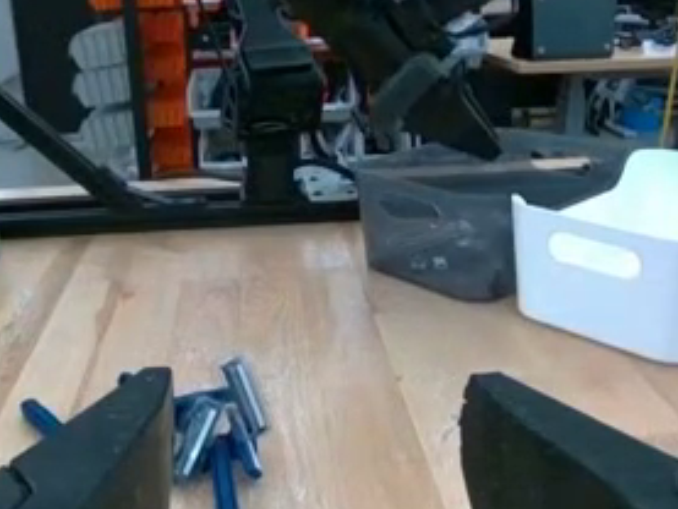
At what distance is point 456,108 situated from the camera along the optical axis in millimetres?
576

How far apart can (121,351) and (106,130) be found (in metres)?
2.469

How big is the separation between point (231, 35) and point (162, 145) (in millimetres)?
2036

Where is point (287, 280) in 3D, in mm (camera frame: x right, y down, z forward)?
(-42, 20, 628)

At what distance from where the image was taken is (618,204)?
0.659 meters

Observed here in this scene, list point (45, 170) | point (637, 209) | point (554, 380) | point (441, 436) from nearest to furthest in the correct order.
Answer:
point (441, 436)
point (554, 380)
point (637, 209)
point (45, 170)

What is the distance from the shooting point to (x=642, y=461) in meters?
0.077

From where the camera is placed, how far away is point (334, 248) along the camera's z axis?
698 mm

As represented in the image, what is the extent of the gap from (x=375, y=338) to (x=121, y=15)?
2.353 m

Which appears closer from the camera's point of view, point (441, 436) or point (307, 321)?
point (441, 436)

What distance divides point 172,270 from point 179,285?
0.109 feet

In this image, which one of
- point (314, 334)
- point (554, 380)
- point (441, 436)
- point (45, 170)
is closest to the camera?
point (441, 436)

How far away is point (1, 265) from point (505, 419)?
0.662 m

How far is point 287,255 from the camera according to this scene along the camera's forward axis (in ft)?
2.233

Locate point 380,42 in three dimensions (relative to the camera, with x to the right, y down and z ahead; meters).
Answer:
(0.027, -0.149, 0.569)

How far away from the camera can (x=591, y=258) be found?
50.7cm

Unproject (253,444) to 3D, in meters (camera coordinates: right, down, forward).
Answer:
(-0.044, 0.095, 0.397)

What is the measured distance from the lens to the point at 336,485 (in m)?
0.387

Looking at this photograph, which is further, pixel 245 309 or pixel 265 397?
pixel 245 309

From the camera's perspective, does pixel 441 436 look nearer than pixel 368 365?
Yes

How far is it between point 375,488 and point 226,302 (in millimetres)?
243

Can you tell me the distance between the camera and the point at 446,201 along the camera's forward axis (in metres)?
0.583

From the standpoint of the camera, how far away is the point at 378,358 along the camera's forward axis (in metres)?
0.508
